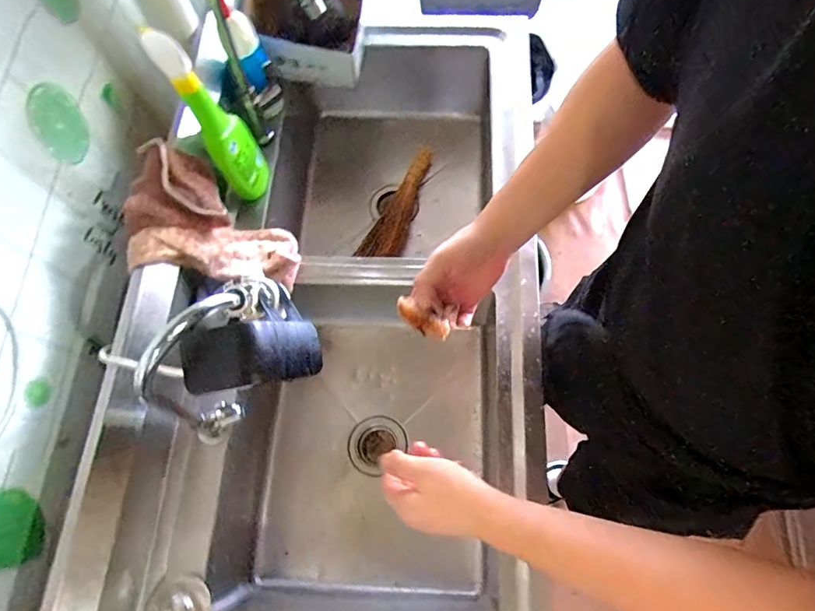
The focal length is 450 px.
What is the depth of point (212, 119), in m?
0.647
